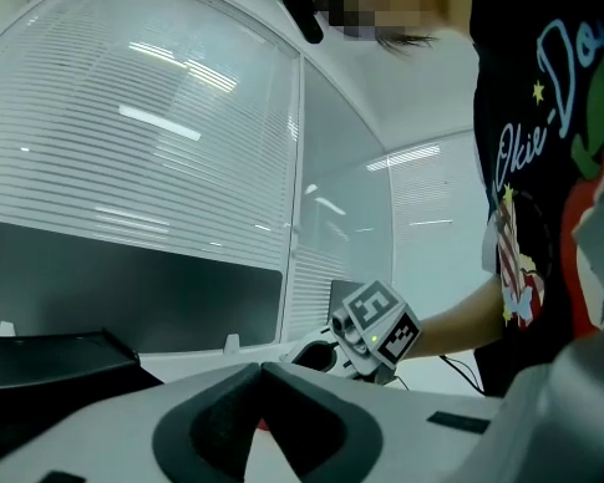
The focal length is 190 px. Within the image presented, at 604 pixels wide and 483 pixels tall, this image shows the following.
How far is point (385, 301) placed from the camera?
0.208 meters

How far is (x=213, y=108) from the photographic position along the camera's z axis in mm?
512

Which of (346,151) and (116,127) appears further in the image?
(346,151)

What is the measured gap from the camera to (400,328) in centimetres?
18.8

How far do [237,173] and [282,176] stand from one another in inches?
7.63

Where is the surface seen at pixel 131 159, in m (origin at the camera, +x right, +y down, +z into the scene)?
(-0.394, -0.215, 0.324)

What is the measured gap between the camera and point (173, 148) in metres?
0.410

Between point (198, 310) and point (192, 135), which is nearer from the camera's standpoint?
point (198, 310)

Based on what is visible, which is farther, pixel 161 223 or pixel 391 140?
pixel 391 140

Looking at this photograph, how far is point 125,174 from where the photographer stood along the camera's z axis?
0.312 m

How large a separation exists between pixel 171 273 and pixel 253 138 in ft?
1.744

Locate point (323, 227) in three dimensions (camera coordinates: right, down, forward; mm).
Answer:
(94, -64, 849)

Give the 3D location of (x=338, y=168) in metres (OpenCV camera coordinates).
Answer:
(0.204, -0.399, 1.031)

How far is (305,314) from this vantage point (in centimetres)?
70.3

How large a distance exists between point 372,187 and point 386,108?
126.4cm

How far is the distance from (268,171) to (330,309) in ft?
2.039

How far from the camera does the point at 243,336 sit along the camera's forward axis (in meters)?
0.468

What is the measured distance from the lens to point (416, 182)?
163.8 cm

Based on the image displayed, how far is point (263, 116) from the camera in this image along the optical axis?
673 mm

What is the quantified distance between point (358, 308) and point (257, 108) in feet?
2.545

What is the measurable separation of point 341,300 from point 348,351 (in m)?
0.686

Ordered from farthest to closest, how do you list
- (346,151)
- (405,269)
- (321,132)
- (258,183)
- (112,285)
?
(405,269)
(346,151)
(321,132)
(258,183)
(112,285)

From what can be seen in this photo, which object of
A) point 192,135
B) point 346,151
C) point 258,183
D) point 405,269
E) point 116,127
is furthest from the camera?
point 405,269
